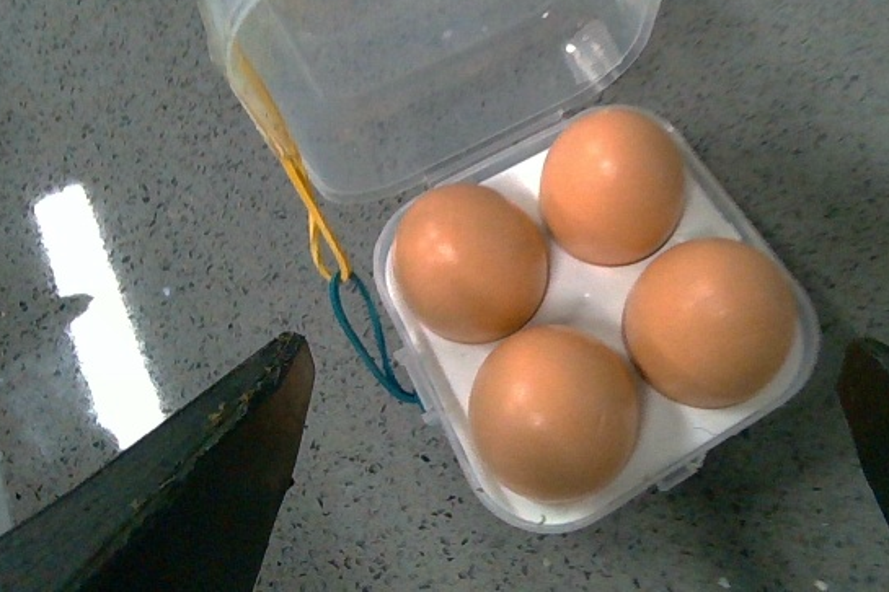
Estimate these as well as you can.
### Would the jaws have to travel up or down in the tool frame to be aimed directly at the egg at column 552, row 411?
down

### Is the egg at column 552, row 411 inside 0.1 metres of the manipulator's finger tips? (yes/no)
yes

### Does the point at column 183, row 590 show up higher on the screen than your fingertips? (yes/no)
no

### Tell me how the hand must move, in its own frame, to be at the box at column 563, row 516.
0.004 metres to the right, 0.070 metres down, 0.020 metres forward

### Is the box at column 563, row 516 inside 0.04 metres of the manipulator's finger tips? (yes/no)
no

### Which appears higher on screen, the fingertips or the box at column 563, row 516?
the fingertips

